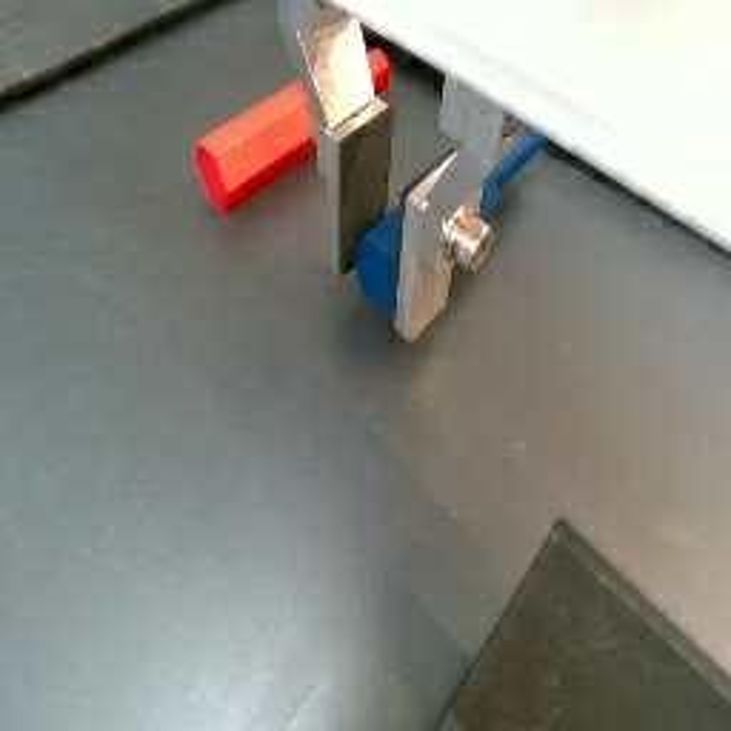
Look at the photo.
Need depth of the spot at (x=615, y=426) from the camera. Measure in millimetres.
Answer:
Estimated at 140 mm.
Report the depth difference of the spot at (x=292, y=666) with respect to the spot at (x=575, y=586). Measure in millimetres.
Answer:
The spot at (x=292, y=666) is farther by 24 mm.
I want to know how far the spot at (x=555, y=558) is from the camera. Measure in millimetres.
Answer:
85 mm or so.
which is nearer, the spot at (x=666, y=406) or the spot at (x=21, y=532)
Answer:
The spot at (x=21, y=532) is the nearer one.
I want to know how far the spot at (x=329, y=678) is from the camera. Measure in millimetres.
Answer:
Looks like 106 mm.
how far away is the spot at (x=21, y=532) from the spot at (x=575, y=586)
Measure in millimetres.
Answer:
Around 138 mm.
